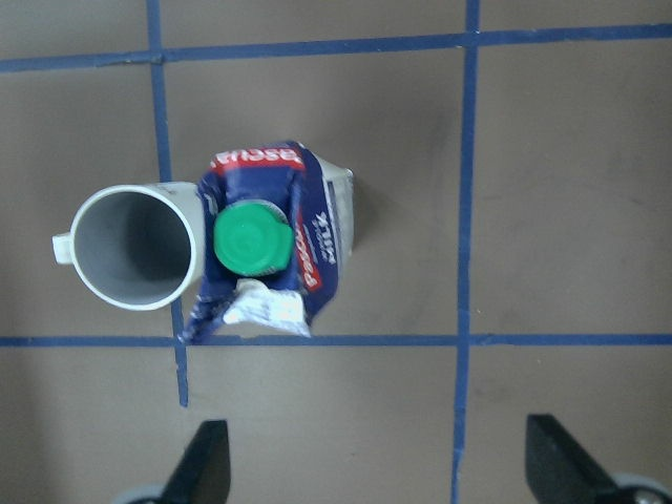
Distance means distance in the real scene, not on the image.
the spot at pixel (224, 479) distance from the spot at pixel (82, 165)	14 inches
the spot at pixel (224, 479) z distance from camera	5 inches
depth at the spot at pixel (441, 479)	17 inches
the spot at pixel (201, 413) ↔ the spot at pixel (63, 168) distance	10 inches
